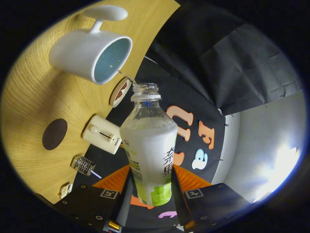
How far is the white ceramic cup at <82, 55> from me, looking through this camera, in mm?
About 68mm.
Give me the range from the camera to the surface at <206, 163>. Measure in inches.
About 37.3in.
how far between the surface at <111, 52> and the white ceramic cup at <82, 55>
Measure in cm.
About 6.9cm.
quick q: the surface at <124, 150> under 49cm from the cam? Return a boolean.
False
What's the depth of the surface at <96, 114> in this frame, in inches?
About 16.3in.
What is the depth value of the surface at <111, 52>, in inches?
About 4.8in.
